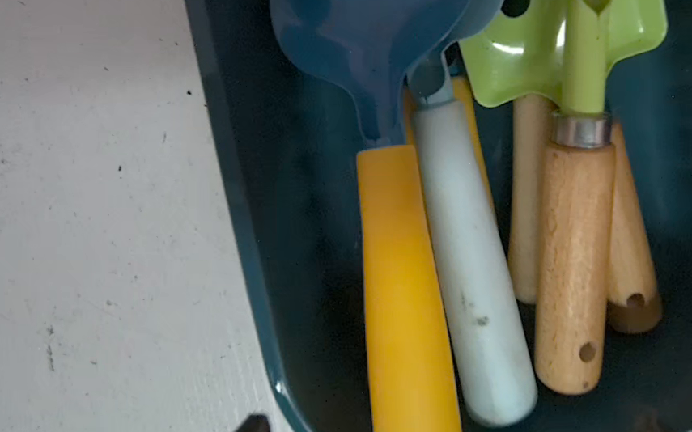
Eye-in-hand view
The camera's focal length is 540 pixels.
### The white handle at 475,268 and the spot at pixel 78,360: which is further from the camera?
spot at pixel 78,360

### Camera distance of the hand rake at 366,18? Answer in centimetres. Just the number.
15.2

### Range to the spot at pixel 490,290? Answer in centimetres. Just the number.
17.2

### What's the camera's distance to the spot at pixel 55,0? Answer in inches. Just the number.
8.5

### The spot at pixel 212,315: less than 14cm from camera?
No

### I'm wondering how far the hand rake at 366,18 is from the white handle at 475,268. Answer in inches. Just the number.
3.1

